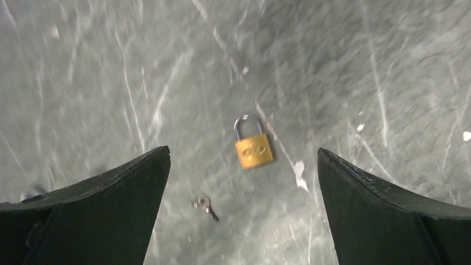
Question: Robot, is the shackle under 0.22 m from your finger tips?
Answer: Yes

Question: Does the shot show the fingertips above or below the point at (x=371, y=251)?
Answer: Above

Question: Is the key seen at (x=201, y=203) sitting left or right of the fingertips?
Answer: Left

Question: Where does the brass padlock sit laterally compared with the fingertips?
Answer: Right by 0.005 m

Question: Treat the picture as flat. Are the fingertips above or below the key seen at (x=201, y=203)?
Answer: Above

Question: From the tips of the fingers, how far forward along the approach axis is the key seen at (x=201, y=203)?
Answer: 0.036 m

